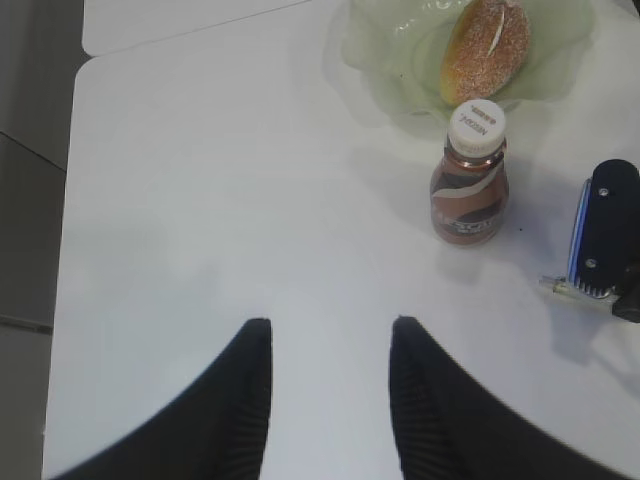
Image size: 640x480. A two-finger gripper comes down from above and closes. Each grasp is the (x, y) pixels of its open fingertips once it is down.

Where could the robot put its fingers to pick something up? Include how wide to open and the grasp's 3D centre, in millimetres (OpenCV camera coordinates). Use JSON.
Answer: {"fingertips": [[425, 156], [522, 163]], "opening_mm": 59, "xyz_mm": [95, -40, 310]}

